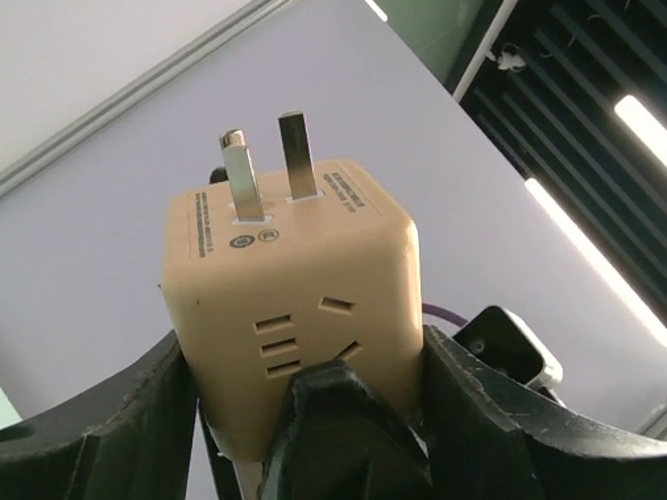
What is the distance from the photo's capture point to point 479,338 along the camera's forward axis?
0.269 metres

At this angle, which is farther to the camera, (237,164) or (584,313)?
(584,313)

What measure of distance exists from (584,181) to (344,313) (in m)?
3.381

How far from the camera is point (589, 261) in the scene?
0.938 meters

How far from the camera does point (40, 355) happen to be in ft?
2.751

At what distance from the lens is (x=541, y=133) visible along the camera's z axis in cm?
317.7

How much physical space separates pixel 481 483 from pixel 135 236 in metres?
0.890

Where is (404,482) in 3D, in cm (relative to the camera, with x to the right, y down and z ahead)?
(1.7, 5.7, 12.3)

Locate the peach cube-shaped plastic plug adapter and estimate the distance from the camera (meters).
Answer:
[288,318], 0.114 meters

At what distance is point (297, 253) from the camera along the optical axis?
0.353ft

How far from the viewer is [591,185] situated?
3111 millimetres

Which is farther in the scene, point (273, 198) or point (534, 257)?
point (534, 257)

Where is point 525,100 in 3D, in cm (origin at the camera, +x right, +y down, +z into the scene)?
(117.3, -90.9, 322.3)

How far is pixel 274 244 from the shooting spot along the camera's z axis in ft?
0.361

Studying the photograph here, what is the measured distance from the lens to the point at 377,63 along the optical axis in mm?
1002

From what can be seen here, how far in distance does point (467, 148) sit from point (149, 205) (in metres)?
0.589

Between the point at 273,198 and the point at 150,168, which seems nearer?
the point at 273,198

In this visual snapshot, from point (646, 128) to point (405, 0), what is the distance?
4.284 ft
